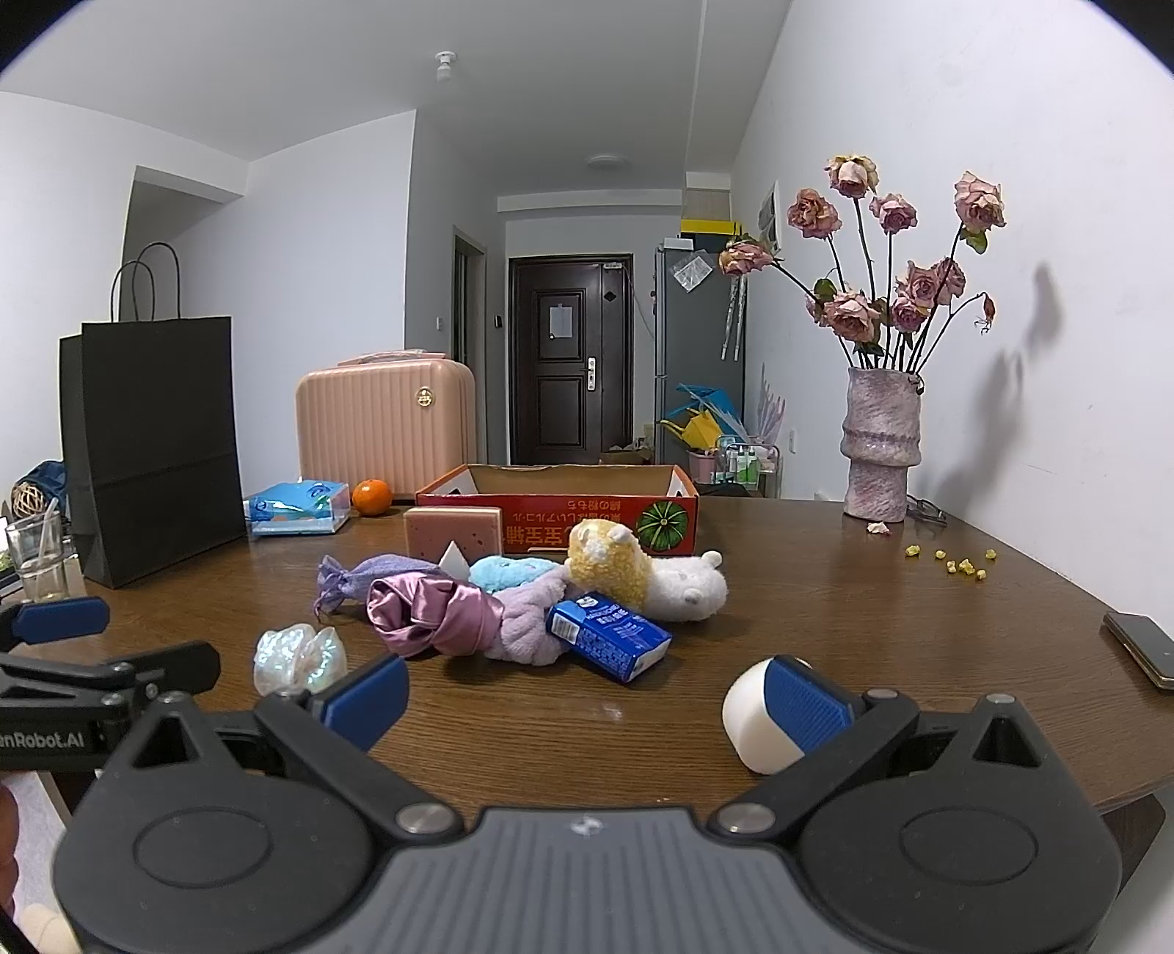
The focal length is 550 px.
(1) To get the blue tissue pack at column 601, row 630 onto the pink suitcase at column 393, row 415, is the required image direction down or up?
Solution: up
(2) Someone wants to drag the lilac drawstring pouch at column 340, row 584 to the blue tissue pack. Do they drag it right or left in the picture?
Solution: right
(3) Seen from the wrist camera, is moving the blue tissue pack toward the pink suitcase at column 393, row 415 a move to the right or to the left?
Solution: left
